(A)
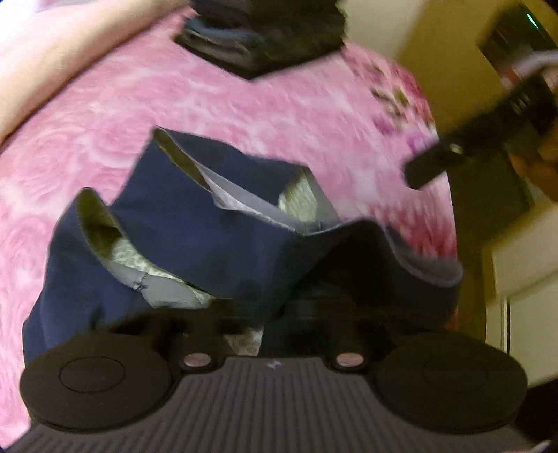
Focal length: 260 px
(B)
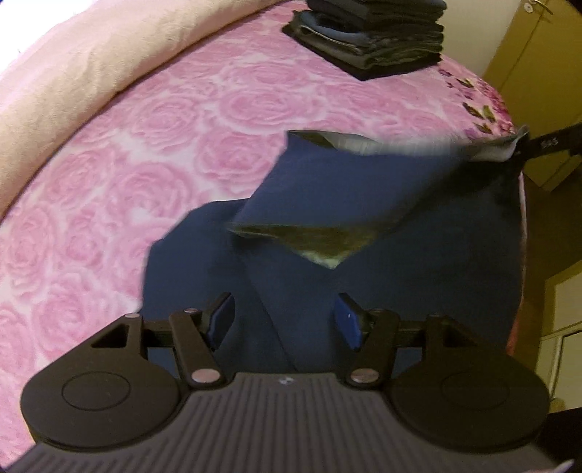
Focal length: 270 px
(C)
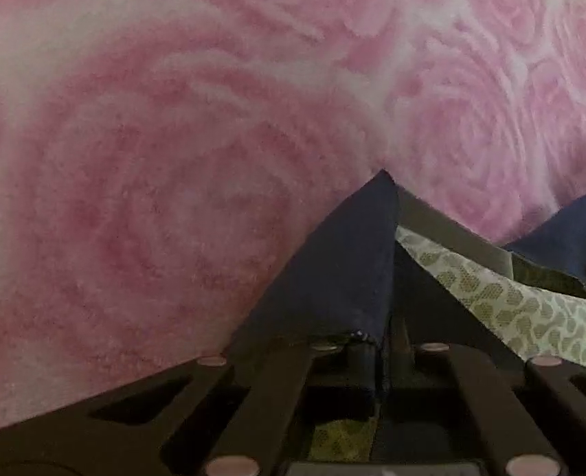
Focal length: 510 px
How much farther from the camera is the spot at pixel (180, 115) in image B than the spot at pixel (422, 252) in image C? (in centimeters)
18.8 cm.
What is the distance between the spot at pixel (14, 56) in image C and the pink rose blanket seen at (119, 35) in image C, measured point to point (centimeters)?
3.7 cm.
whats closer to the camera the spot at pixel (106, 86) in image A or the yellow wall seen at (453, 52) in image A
The spot at pixel (106, 86) in image A.
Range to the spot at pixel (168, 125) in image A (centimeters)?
31.7 cm.
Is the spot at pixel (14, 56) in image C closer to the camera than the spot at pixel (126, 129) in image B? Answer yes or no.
Yes.
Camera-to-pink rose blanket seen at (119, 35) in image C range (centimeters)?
15.5 cm.
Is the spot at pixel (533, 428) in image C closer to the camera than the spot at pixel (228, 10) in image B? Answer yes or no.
Yes.
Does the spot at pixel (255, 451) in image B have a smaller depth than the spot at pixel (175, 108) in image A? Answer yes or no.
Yes.
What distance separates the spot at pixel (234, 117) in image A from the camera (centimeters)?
34.4 cm.
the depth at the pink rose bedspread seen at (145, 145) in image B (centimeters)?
33.6 cm.
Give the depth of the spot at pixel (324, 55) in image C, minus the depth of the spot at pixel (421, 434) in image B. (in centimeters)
16.6 cm.
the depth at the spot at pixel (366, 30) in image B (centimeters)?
38.5 cm.
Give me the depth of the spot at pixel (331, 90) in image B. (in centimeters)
42.5 cm.
